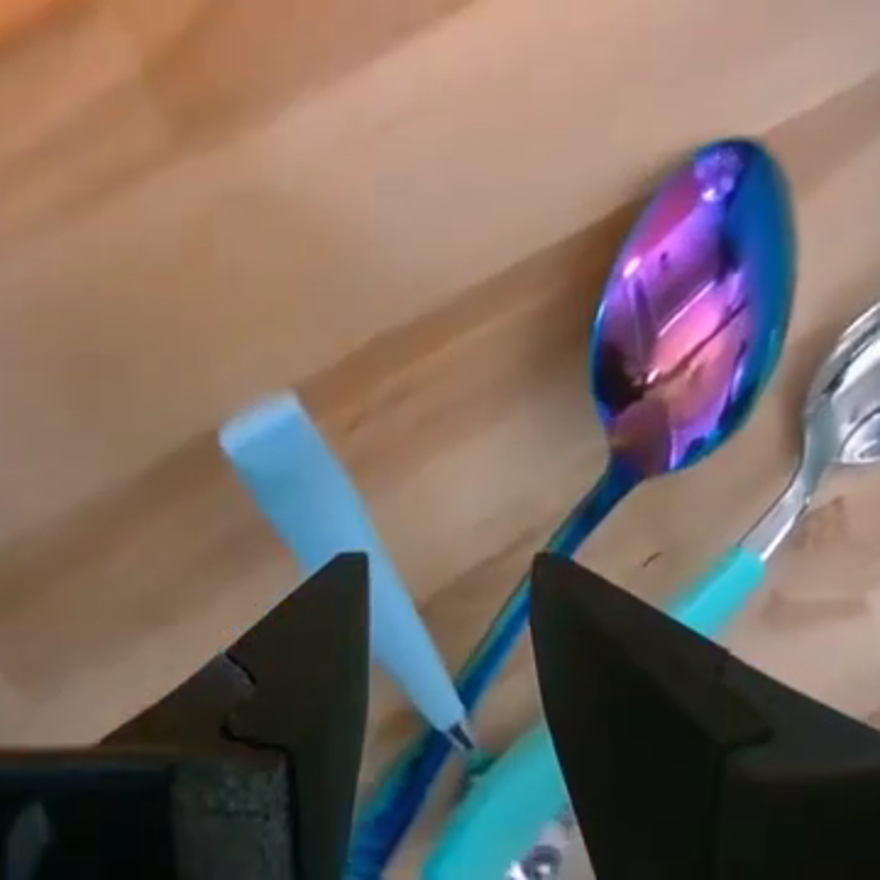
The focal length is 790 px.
From the jaws, the iridescent purple spoon at (695,292) is off to the right as seen in the photo.
Sliding the pale blue handle at (301,490) over to the iridescent purple spoon at (695,292) would move it in the image in this vertical direction: up.
The pale blue handle at (301,490) is placed, relative to the iridescent purple spoon at (695,292), to the left in this shot.
